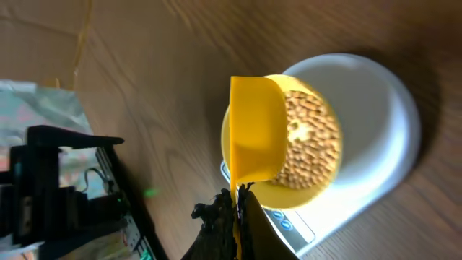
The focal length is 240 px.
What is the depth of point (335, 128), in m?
0.201
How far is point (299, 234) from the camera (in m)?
0.258
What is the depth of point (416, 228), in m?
0.206
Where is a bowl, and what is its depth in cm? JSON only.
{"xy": [278, 197], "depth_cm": 21.3}
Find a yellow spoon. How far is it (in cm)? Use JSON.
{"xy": [257, 103], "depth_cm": 11.9}
